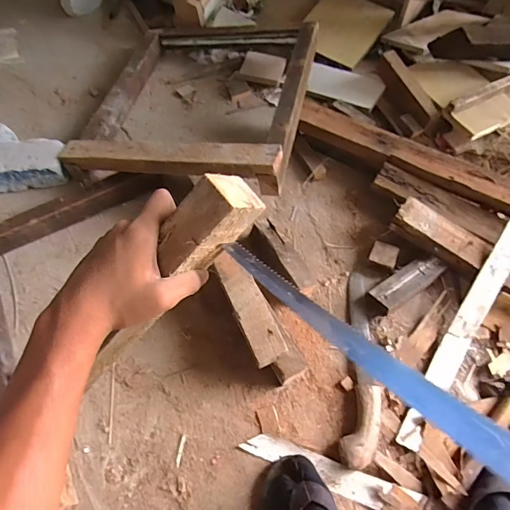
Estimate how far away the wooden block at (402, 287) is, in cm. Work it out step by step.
Endpoints: (379, 302), (439, 259)
Physical size ~ 14.1 cm
Size in the image = sqrt((439 - 379)**2 + (302 - 259)**2) = 74 px
Focal length ~ 400 px
Distance = focal length * physical size / size in the image = 400 * 14.1 / 74 = 76.2 cm
